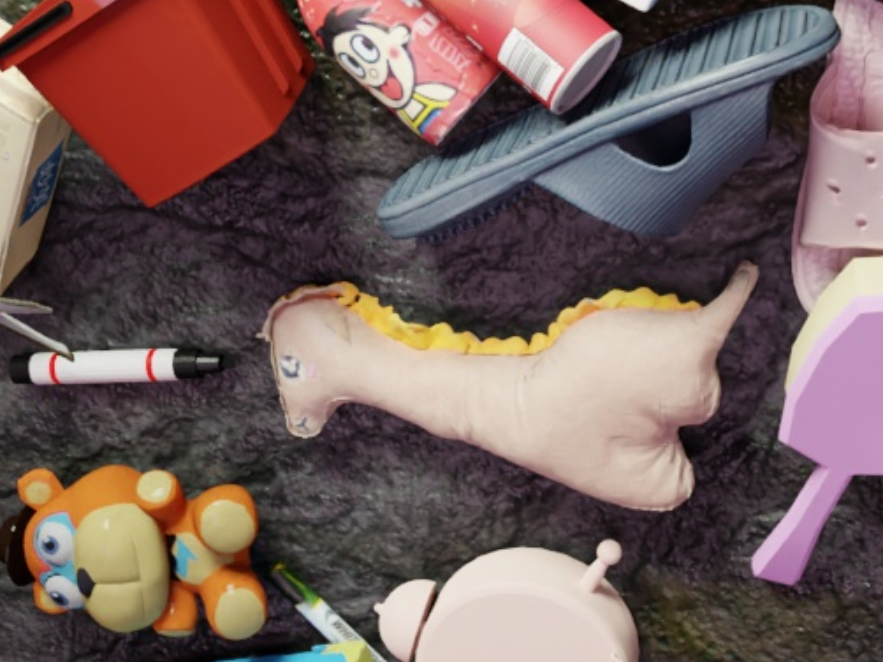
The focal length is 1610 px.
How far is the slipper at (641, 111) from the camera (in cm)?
83.7
